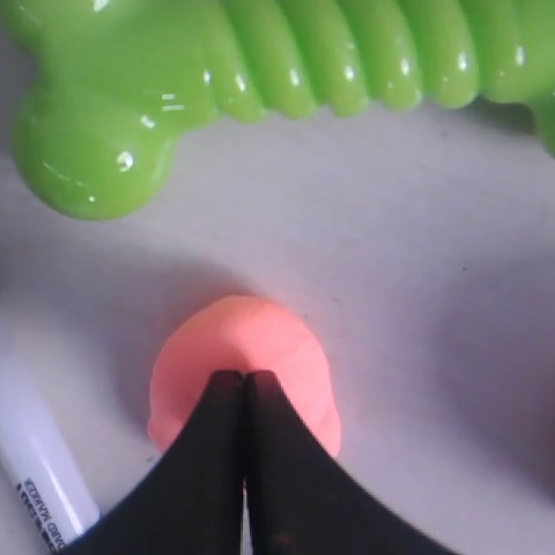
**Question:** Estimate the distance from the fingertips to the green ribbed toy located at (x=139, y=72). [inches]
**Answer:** about 2.8in

